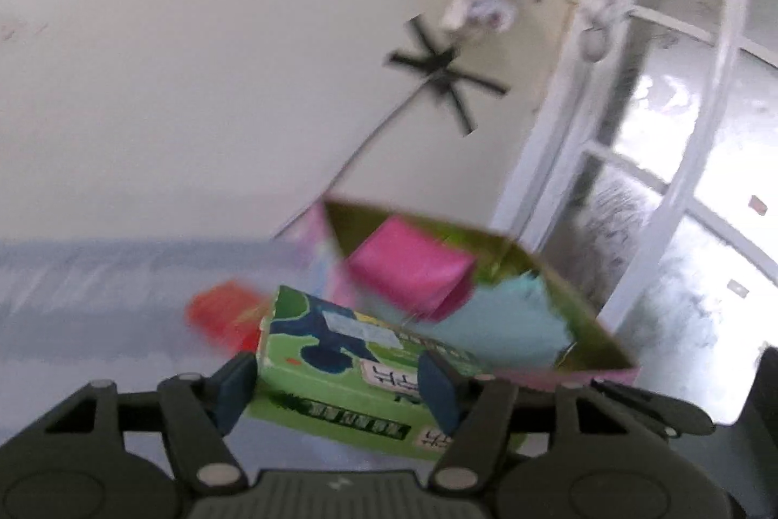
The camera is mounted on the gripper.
**Question:** What's the as-the-crow-flies distance from the bright pink block at column 412, row 264 to the pale grey-blue worktop at column 50, row 307, in millimeters? Reply in plain English.
**Answer:** From the bright pink block to the pale grey-blue worktop it is 304mm.

**Question:** Guess the length of the bright pink block. Answer in millimeters. Reply in plain English.
**Answer:** Lengthwise, the bright pink block comes in at around 98mm.

